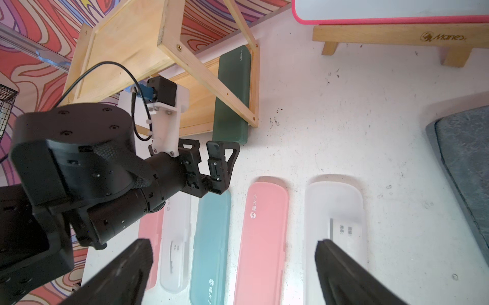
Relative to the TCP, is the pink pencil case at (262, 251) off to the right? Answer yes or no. Yes.
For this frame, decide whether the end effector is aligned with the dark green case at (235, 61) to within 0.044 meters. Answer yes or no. No.
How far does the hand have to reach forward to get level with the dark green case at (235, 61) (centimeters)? 34 centimeters.
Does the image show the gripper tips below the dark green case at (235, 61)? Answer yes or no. Yes.
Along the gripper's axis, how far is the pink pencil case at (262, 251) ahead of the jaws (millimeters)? 123 millimeters.
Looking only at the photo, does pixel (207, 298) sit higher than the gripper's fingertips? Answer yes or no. No.
